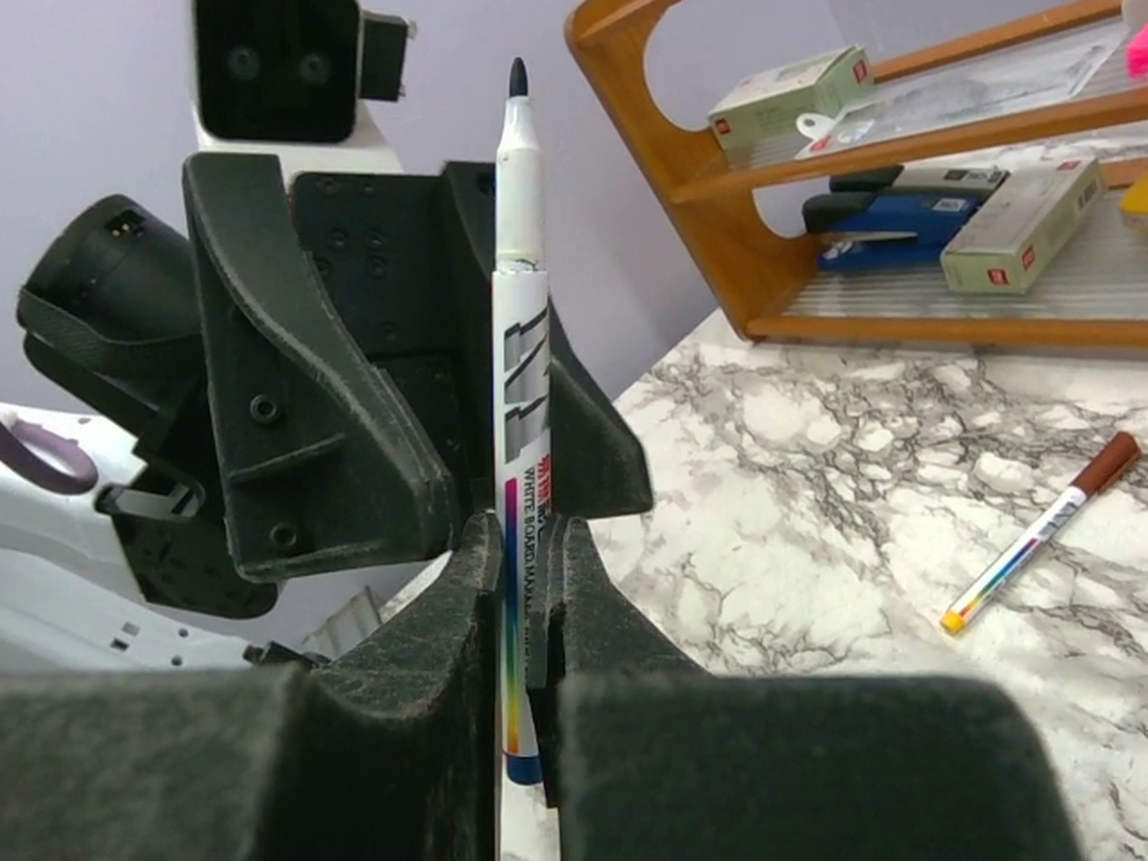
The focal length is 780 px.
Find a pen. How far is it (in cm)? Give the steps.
Position in the image: (1096, 476)
Opposite edges: (949, 631), (1133, 439)
Span in pixels = sqrt((1133 - 949)**2 + (631 - 439)**2) = 266 px
True span ~ 13.9 cm
Depth = focal length * true span / span in pixels = 780 * 13.9 / 266 = 40.8 cm
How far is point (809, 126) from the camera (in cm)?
53.8
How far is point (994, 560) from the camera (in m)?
0.40
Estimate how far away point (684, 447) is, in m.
0.63
